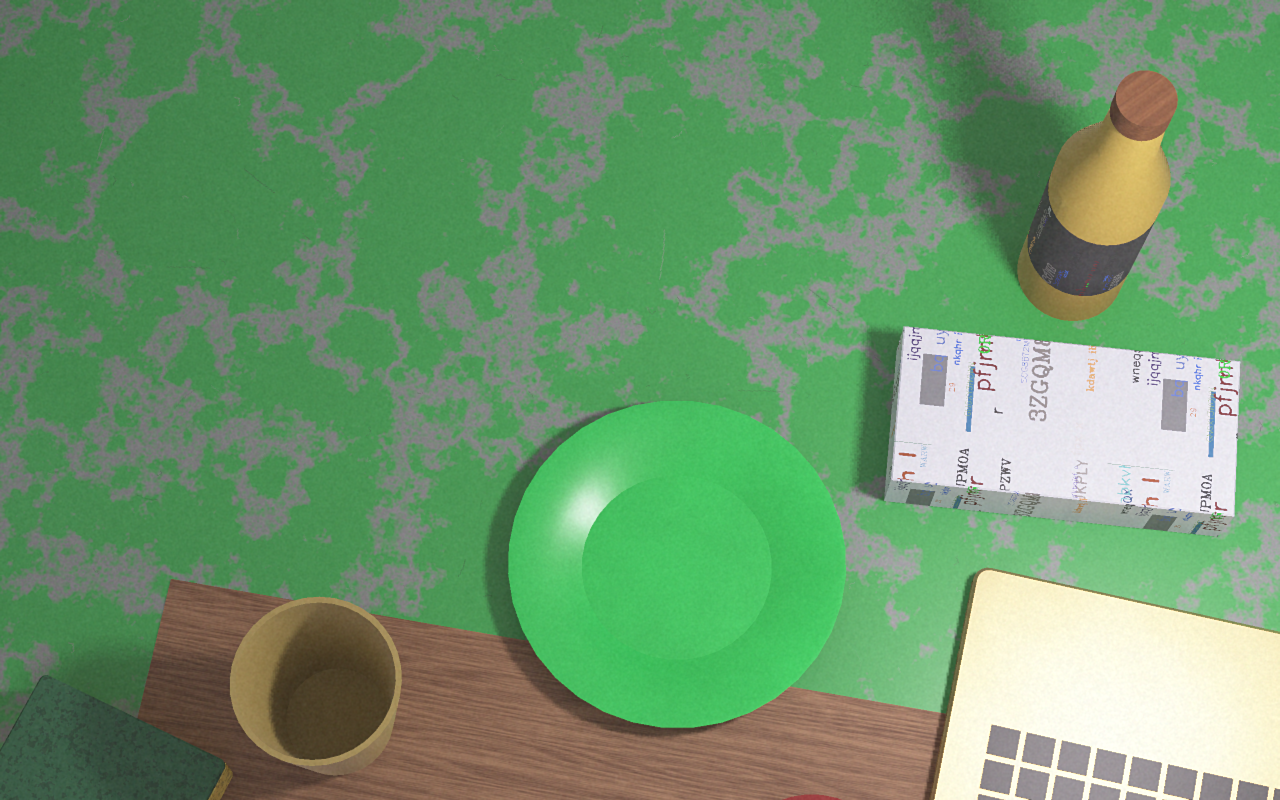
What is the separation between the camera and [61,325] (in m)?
1.449

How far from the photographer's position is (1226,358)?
56.84 inches

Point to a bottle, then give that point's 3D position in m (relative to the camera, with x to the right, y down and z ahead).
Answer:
[1100, 203], at (0.235, -0.100, 1.308)

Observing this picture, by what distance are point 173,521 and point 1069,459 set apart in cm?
49.1

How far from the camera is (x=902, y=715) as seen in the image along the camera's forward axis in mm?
1379

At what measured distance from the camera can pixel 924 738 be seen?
137.5 cm

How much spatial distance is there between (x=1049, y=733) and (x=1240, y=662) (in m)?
0.111

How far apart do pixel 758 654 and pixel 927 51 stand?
0.378 metres

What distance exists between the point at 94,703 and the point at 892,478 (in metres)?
0.439

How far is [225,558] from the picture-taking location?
1406 millimetres

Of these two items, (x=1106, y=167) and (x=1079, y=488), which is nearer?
(x=1106, y=167)

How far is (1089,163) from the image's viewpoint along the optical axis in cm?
129.8

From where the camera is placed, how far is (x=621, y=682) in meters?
1.372

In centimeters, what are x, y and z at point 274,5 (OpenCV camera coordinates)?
(-21.6, -23.3, 151.2)

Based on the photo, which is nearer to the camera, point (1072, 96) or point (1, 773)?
point (1, 773)

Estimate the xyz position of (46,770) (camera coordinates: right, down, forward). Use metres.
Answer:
(-0.309, 0.193, 1.336)

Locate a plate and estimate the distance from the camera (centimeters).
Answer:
[677, 564], 140.1 centimeters

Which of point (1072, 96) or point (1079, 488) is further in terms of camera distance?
point (1072, 96)

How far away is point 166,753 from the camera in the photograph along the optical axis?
133.8cm
